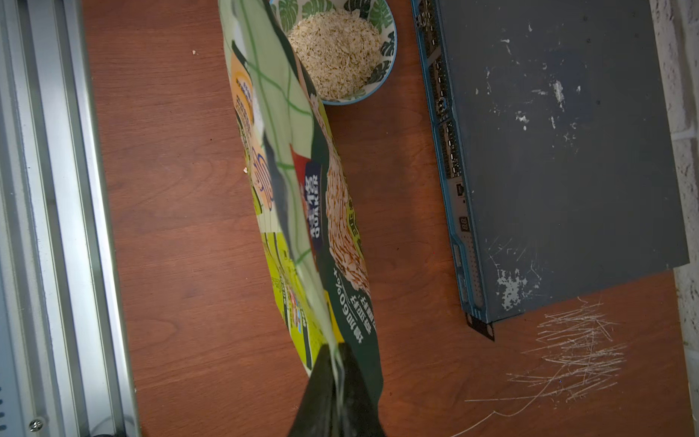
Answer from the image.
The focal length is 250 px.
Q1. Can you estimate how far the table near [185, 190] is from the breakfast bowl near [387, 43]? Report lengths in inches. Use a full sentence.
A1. The real-world distance between the breakfast bowl near [387, 43] and the table near [185, 190] is approximately 9.6 in.

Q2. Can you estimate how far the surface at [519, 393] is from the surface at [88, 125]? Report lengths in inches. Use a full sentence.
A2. The real-world distance between the surface at [88, 125] and the surface at [519, 393] is approximately 22.2 in.

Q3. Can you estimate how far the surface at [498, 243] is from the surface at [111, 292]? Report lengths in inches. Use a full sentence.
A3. The real-world distance between the surface at [111, 292] and the surface at [498, 243] is approximately 15.6 in.

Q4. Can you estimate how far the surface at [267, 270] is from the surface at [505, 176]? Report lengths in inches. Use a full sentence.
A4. The real-world distance between the surface at [505, 176] and the surface at [267, 270] is approximately 10.8 in.

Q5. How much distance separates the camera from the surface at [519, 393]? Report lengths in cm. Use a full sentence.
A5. The distance from the camera to the surface at [519, 393] is 33.5 cm.

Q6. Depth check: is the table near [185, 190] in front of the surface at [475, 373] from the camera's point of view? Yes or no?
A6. Yes

